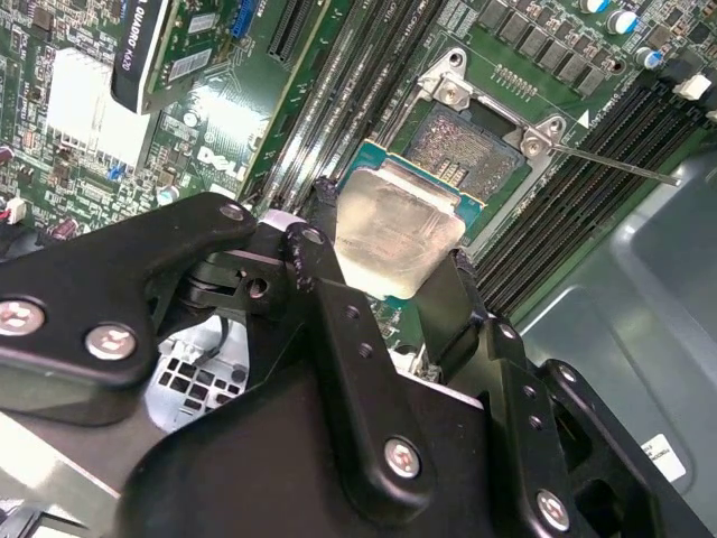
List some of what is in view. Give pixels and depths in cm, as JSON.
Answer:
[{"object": "open socket", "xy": [469, 145], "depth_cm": 20.7}, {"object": "cpu", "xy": [398, 230], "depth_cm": 14.6}]

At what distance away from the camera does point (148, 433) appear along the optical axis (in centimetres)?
6.1

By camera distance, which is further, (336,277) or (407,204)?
(407,204)

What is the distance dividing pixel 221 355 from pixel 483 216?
204 millimetres

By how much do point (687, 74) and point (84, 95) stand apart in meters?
0.253

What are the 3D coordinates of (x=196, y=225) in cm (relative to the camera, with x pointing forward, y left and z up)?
(9.3, 3.4, 0.9)

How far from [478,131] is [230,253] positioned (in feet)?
0.480

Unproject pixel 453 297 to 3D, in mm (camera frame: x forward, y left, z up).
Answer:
(139, -30, -10)

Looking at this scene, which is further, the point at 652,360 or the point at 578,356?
the point at 578,356

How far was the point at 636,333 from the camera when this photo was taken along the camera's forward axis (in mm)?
193

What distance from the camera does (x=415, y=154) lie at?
212 millimetres

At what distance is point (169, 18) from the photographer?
12.6 centimetres

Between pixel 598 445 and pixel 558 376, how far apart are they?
19 millimetres

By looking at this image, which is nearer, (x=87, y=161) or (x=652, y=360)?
(x=652, y=360)

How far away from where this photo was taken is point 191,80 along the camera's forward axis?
172 millimetres

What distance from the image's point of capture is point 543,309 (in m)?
0.254

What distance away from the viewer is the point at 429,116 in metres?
0.201

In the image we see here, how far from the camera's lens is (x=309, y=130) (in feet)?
0.684
